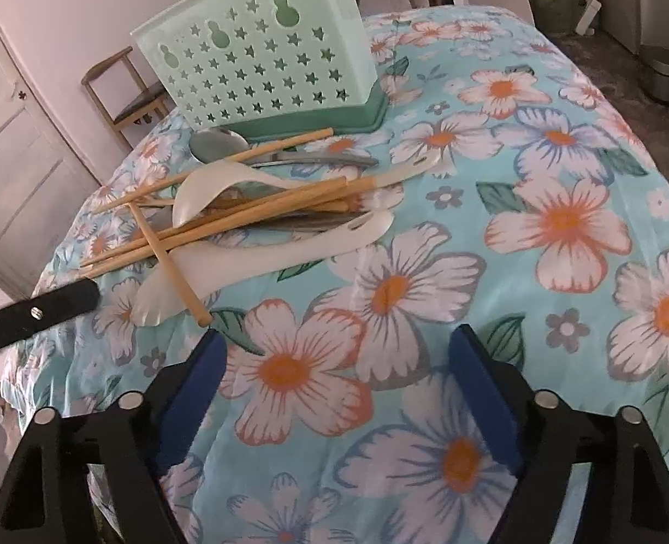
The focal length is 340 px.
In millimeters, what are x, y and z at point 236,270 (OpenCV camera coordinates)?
(-52, 0, 175)

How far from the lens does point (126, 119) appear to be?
4.055 feet

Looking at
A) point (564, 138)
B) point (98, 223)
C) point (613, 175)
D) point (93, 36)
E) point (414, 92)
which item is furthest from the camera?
point (93, 36)

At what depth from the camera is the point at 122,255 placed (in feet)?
0.72

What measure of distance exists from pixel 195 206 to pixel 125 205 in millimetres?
150

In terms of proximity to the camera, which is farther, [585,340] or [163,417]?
[585,340]

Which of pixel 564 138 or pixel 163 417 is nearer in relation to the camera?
pixel 163 417

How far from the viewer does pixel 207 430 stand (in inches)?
4.91

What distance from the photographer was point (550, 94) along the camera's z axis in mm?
173

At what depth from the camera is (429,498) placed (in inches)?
3.38

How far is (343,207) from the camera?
18.0 cm

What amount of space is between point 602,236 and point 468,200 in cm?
7.0

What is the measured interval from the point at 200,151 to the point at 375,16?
0.31 metres

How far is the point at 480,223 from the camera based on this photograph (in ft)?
0.47

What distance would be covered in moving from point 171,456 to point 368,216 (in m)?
0.14

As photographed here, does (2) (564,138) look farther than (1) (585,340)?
Yes

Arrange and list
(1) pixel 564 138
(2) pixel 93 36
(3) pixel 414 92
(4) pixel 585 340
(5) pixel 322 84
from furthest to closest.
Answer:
1. (2) pixel 93 36
2. (3) pixel 414 92
3. (5) pixel 322 84
4. (1) pixel 564 138
5. (4) pixel 585 340

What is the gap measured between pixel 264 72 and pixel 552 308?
0.766 feet

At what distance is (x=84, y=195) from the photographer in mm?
1488

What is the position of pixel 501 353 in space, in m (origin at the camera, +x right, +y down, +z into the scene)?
(0.060, 0.030, 0.108)

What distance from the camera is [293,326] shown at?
5.67 inches

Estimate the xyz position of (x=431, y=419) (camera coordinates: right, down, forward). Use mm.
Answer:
(32, 50, 102)

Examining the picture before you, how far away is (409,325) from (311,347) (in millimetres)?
41
